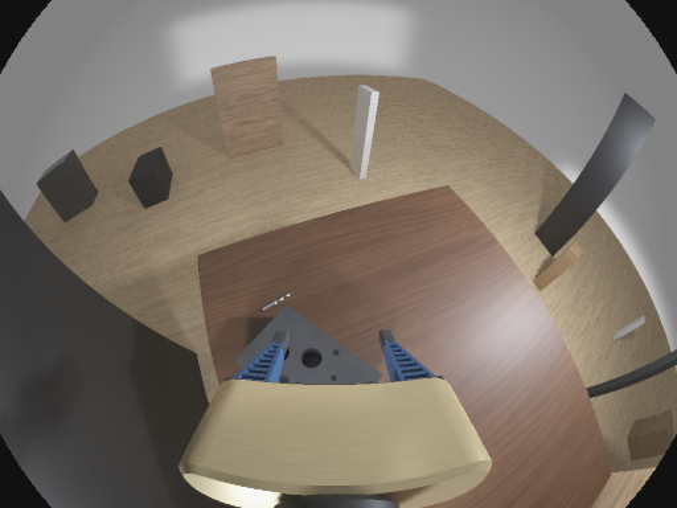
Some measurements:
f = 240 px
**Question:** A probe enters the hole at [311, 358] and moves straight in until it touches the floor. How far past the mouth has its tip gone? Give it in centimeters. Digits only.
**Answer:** 5.3

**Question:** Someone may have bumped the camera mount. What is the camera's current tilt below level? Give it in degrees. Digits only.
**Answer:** 55

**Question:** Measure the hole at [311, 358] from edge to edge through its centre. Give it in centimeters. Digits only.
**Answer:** 3.2

